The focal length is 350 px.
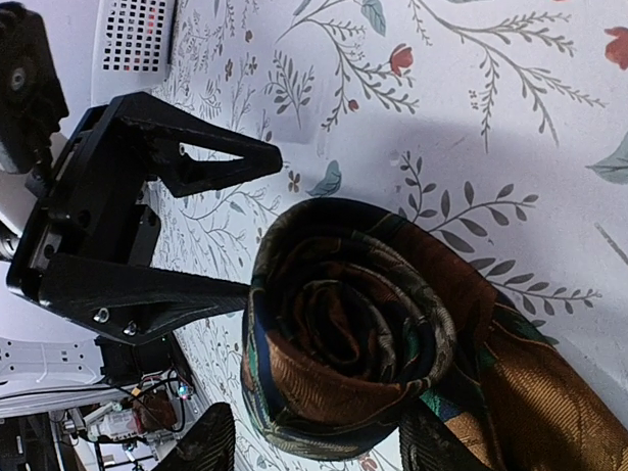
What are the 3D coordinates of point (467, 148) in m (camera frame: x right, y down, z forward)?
(0.047, -0.027, 0.098)

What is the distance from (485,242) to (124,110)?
15.7 cm

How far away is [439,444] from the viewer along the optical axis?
0.213 ft

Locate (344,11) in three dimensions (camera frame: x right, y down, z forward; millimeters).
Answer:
(14, -100, 134)

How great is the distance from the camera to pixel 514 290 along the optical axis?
9.0 centimetres

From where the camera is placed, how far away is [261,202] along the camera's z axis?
0.708 feet

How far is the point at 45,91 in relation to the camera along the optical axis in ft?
0.29

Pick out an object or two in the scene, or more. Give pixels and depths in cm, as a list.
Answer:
- coil (351, 321): 10.9 cm

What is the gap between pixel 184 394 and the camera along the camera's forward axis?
0.48 metres

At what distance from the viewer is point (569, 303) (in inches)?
2.97

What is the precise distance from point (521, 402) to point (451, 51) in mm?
109

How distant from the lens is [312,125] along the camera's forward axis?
0.16 m

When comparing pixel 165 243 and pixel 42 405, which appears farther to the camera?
pixel 42 405

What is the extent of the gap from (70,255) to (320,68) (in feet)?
0.44

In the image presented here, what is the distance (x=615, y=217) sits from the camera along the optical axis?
0.209 ft

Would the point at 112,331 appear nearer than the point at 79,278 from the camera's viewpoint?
No

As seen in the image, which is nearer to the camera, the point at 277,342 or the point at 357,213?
the point at 277,342

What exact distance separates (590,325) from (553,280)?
0.02 metres
